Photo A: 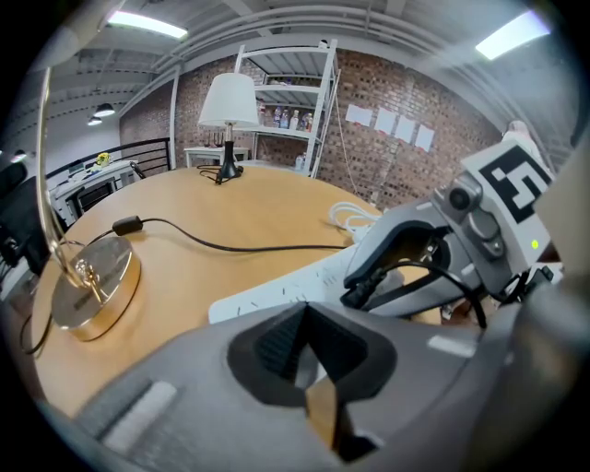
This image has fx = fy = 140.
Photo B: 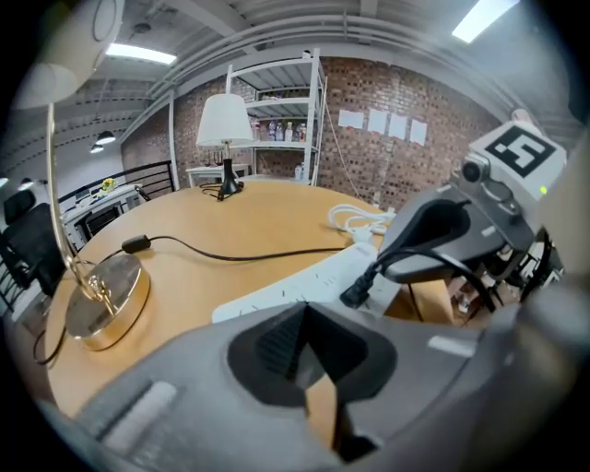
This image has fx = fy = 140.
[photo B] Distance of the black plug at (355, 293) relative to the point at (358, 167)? 182.0 cm
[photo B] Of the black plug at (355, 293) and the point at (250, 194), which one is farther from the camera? the point at (250, 194)
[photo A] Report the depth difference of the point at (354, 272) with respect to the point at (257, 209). -18.4 cm
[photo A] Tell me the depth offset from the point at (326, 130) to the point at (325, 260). -126.5 cm
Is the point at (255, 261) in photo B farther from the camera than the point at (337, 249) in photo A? no
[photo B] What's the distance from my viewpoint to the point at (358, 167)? 154.3 cm
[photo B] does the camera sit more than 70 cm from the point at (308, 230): no
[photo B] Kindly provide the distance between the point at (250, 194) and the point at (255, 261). 37.2 cm
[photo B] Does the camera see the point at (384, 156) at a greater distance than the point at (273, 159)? no
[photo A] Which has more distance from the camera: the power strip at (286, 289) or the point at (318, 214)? the point at (318, 214)
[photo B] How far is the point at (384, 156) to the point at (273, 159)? 142.4 cm
